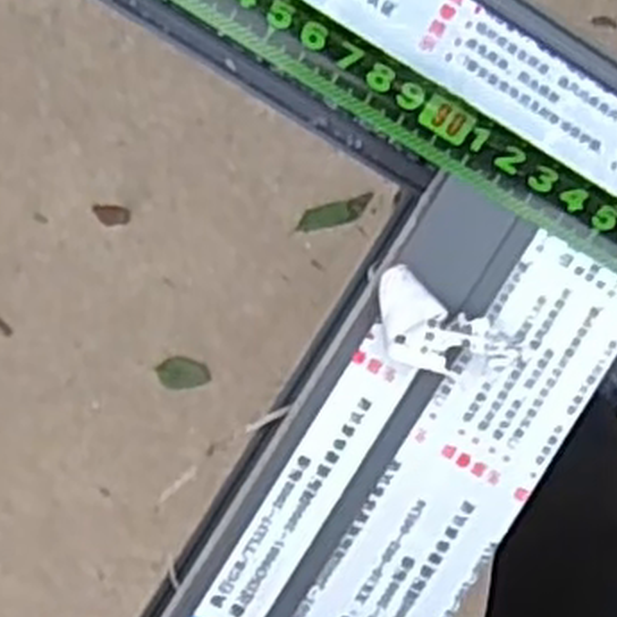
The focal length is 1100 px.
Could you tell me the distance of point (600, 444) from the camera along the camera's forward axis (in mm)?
1163

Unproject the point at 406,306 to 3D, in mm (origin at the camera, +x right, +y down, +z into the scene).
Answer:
(25, -1, 281)

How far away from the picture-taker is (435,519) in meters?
0.301

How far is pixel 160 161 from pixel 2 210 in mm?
177

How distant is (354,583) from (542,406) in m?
0.070

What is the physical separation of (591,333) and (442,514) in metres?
0.063

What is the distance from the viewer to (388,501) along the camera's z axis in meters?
0.300

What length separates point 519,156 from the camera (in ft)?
0.921

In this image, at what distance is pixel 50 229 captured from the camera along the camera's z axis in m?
1.227

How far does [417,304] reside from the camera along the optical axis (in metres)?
0.281

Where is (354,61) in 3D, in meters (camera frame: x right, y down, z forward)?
(0.012, -0.063, 0.277)

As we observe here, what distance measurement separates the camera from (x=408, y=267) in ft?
0.954

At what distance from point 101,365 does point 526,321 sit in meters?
0.999

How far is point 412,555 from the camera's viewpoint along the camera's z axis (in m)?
0.302

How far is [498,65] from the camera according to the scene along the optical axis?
28.0 centimetres

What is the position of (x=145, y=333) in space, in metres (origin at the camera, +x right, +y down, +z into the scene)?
(-0.174, 0.025, 1.236)
